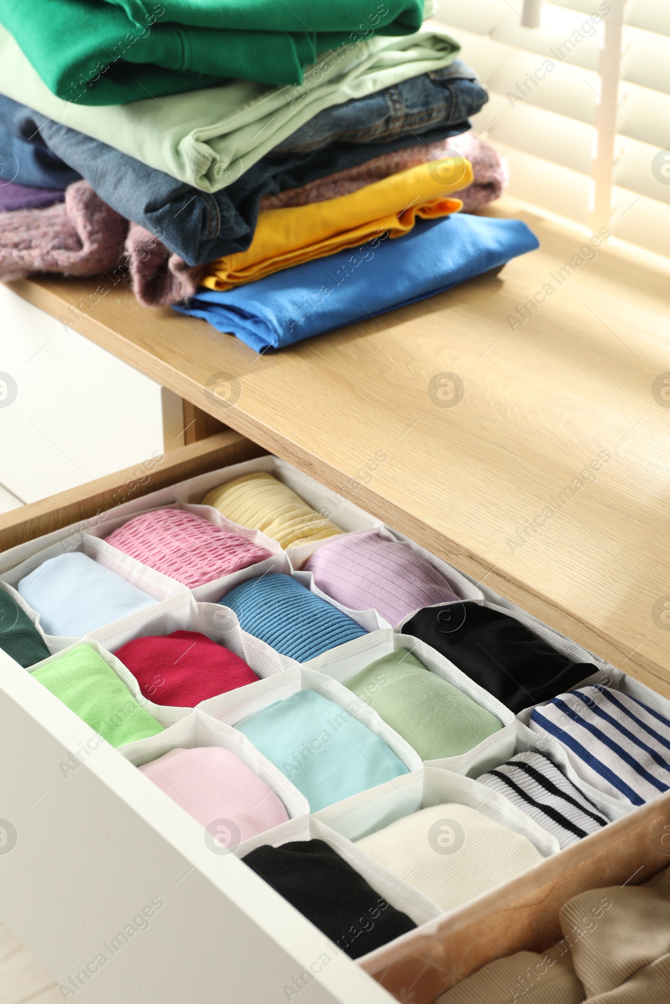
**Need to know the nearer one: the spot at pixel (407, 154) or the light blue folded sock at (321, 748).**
the light blue folded sock at (321, 748)

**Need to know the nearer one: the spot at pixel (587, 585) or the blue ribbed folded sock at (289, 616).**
the spot at pixel (587, 585)

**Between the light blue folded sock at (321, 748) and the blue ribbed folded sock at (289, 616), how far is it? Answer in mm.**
about 100 mm

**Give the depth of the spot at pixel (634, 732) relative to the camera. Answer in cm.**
about 76.3 cm

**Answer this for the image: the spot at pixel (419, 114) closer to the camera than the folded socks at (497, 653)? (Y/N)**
N

